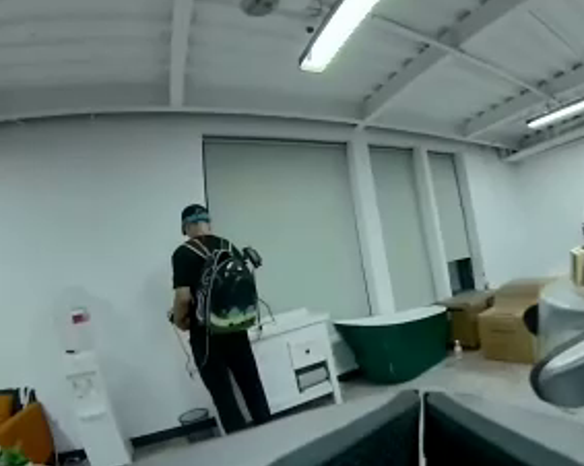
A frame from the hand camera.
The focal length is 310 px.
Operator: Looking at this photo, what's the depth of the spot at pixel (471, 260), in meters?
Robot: 4.227 meters
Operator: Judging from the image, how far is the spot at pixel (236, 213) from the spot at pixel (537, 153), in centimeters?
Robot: 483.8 centimeters
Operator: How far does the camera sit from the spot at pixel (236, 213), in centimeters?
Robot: 334.2 centimeters
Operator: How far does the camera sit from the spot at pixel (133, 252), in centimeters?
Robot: 289.1 centimeters
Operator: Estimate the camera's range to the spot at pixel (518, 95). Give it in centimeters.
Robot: 305.8 centimeters
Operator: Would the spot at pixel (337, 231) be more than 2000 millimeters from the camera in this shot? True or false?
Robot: true
